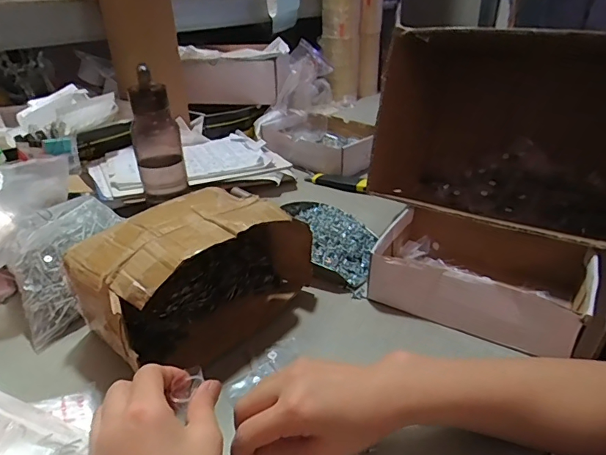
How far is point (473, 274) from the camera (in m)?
0.498
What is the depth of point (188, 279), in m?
0.432
